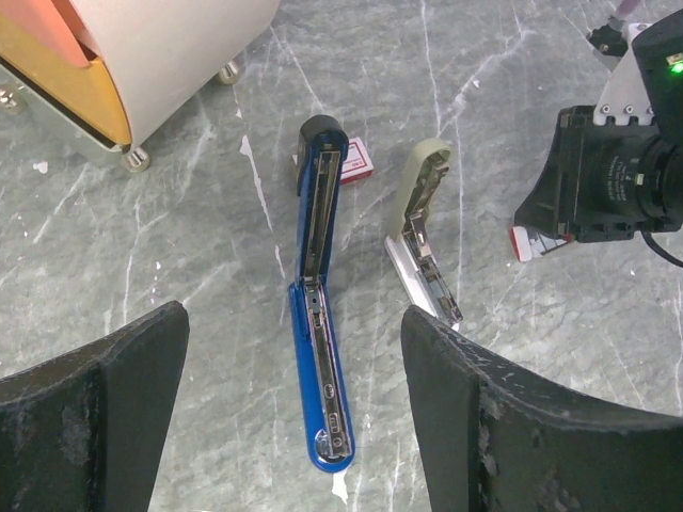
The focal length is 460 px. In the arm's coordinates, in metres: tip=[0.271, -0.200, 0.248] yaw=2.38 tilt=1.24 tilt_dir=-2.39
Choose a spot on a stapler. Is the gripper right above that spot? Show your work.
Stapler: at (323, 139)
Where the gripper would land: (254, 379)
Offset right in the image: about 0.026 m
Offset up in the image: about 0.126 m
Image right, in the arm's axes = (cos(yaw), sin(yaw)) = (cos(2.38), sin(2.38)) = (-0.724, 0.690)
Image up, in the arm's axes = (-sin(yaw), cos(yaw)) = (-0.690, -0.724)
Move = offset right * image right + offset up * image up = 0.026 * (-0.724, 0.690) + 0.126 * (-0.690, -0.724) = (-0.106, -0.073) m
New position = tip + move = (0.271, -0.200) + (-0.106, -0.073) = (0.165, -0.273) m
Length of the move = sqrt((-0.106)^2 + (-0.073)^2) = 0.129 m
Lined up (within 0.02 m)? 0.129 >= 0.02, so no
